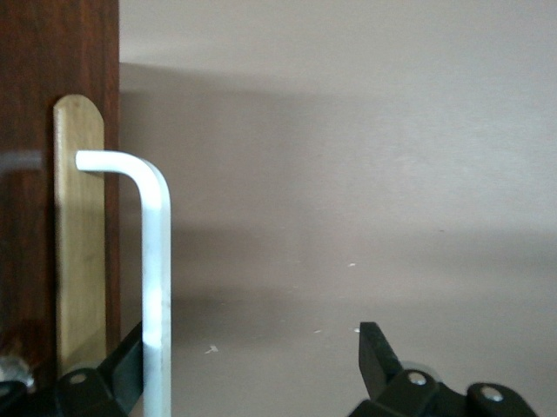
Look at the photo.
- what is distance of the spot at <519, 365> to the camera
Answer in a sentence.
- The depth of the spot at <519, 365> is 10.6 inches.
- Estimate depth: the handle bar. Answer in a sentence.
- From where the picture was taken, the handle bar is about 5.0 inches away.
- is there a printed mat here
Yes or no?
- No
